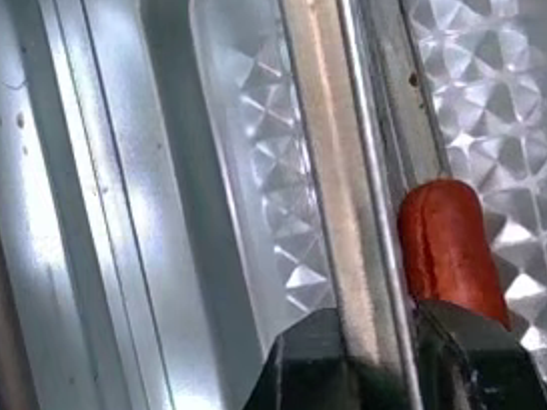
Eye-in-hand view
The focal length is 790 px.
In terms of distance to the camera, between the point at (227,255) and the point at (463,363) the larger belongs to the point at (227,255).
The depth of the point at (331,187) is 7.7 cm.
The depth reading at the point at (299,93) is 7.8 cm.
